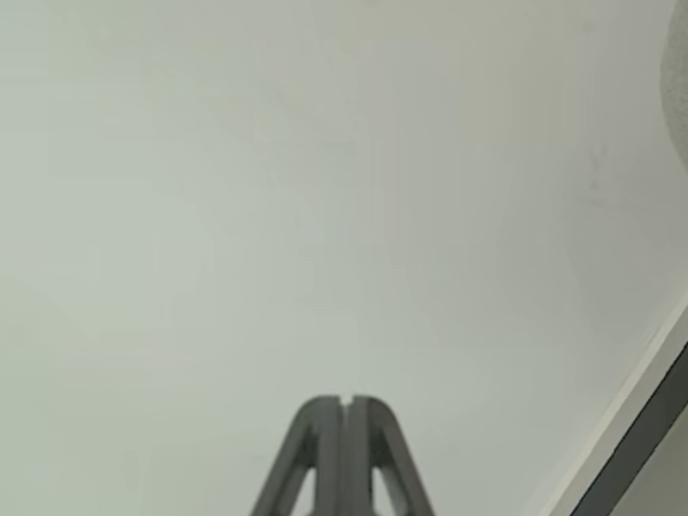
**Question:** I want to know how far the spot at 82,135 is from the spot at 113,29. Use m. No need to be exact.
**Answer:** Best guess: 0.08 metres.

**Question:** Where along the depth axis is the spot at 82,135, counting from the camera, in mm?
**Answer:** About 582 millimetres from the camera.

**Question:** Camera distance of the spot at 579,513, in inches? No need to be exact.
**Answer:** It's 29 inches away.

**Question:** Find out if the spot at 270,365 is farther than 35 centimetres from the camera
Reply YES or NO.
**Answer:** YES

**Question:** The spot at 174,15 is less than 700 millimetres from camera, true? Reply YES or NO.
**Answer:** YES

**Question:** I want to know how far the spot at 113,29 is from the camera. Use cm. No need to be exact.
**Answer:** Roughly 56 centimetres from the viewpoint.

